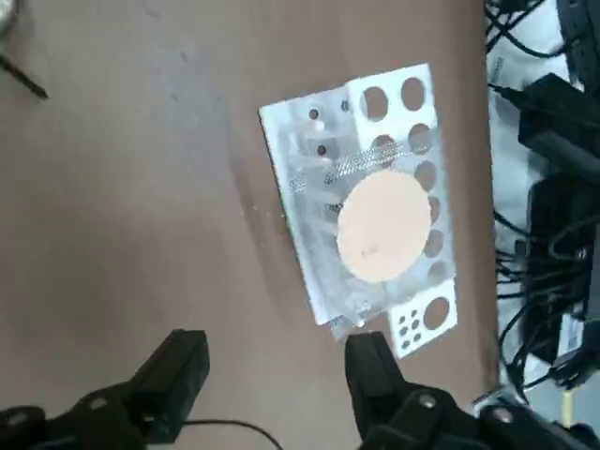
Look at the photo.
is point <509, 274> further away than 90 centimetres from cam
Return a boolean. False
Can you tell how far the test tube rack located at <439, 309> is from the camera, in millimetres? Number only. 312
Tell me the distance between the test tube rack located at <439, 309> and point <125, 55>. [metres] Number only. 0.319
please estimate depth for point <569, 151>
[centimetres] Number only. 40.6
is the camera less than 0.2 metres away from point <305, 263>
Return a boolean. False
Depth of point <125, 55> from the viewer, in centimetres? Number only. 26.2
